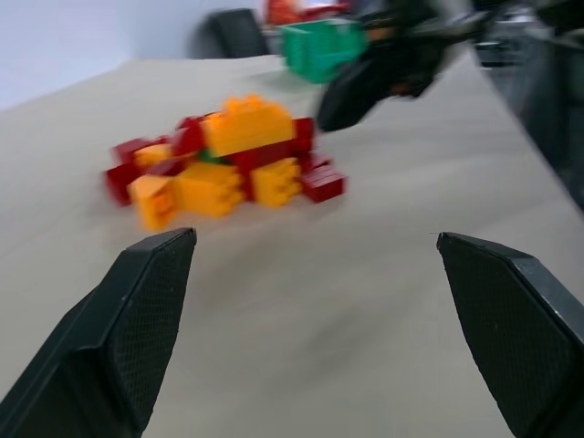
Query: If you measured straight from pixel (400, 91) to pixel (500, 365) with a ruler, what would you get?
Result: 21.4 cm
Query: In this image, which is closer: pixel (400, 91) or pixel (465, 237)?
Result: pixel (465, 237)
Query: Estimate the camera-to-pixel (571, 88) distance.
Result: 72.8 cm
